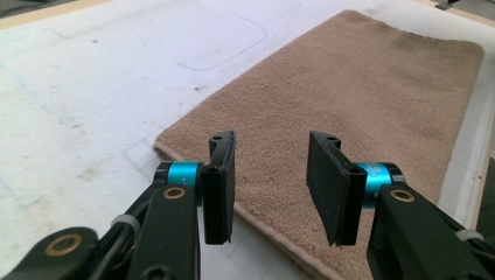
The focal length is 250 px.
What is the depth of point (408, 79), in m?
0.301
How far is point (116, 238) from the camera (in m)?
0.061
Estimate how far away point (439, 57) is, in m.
0.334
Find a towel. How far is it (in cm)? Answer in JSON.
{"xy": [374, 99], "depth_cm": 27.5}
